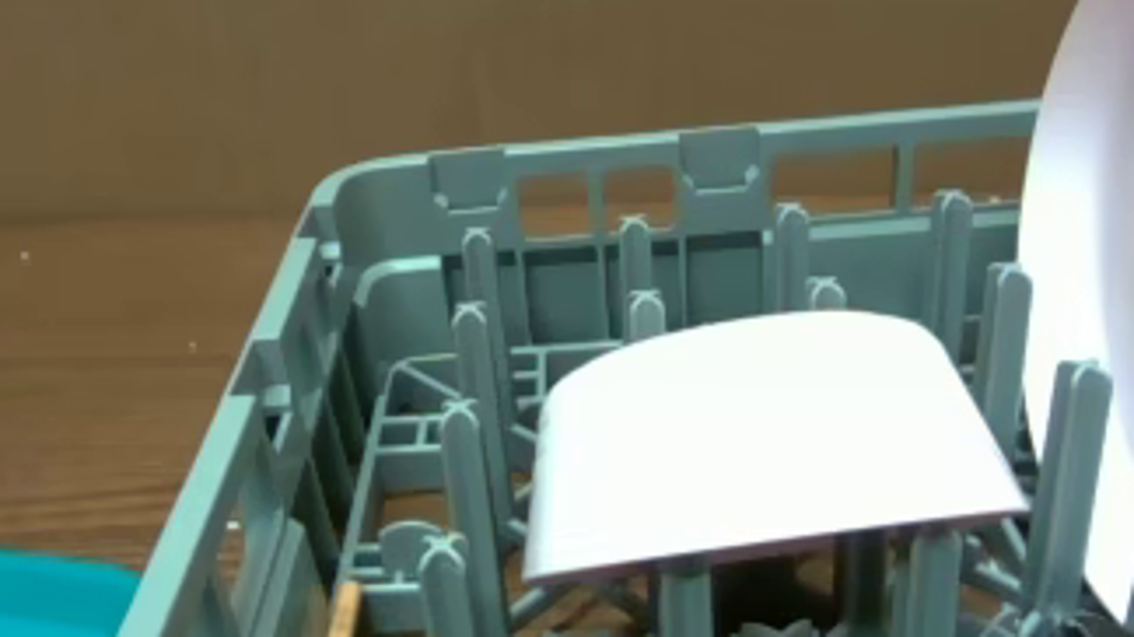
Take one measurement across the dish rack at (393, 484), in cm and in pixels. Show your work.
Real size ≈ 22.8 cm
Opposite edges: (180, 497), (1090, 497)
Apparent size = 1090 − 180 = 910 px
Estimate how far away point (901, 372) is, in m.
0.257
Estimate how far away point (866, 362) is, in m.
0.261
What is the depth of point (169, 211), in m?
0.686
